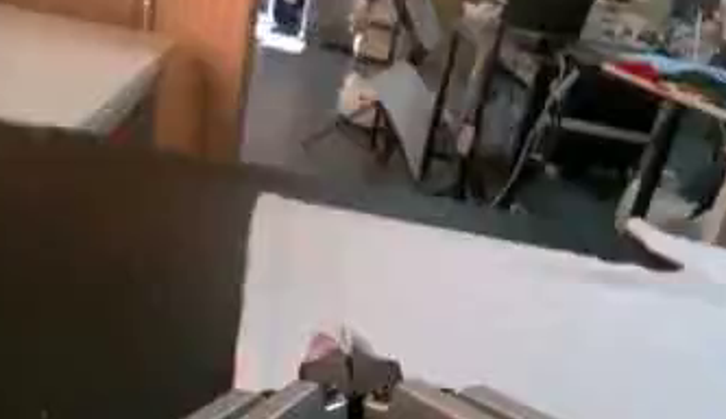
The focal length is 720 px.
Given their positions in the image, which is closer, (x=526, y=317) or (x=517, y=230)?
(x=526, y=317)

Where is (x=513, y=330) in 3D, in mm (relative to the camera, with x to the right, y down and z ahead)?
(96, 78, 474)

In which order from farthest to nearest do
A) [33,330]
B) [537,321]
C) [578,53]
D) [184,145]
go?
[578,53] > [184,145] > [537,321] > [33,330]

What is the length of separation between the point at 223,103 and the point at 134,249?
71.2 centimetres

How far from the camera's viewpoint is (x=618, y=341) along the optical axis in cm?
49.0

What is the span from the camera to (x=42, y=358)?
34.9cm

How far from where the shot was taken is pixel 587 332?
1.611 feet

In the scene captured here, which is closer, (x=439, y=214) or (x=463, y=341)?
(x=463, y=341)

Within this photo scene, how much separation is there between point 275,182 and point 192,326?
0.819ft

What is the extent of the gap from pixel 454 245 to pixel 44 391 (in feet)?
1.125

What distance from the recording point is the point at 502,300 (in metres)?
0.510

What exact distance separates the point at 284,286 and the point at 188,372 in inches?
4.52

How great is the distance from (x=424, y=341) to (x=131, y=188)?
0.272 m

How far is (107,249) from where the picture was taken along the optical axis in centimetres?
46.4

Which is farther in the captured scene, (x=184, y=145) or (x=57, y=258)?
(x=184, y=145)

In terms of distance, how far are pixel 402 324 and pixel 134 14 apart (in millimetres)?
1008

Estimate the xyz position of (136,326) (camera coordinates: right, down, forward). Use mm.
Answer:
(-126, 65, 392)

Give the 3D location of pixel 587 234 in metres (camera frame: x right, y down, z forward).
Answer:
(0.201, 0.022, 0.663)

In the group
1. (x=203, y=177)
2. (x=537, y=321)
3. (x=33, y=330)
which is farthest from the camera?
(x=203, y=177)

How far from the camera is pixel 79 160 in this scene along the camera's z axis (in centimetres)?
59.4

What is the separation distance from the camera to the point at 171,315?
0.408 metres

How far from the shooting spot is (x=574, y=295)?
540 mm

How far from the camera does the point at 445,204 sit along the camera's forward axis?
26.45 inches
